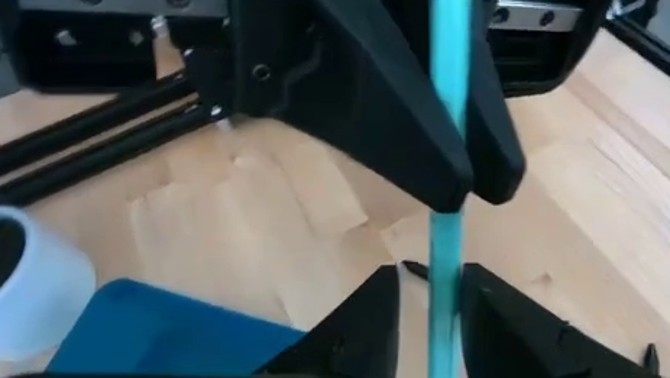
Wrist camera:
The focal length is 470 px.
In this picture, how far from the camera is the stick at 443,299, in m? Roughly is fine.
0.11
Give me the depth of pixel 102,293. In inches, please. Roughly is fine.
13
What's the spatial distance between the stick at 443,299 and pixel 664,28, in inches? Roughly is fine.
79
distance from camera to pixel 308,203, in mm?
423
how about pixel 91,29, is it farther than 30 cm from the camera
no
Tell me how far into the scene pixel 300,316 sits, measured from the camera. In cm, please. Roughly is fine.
36
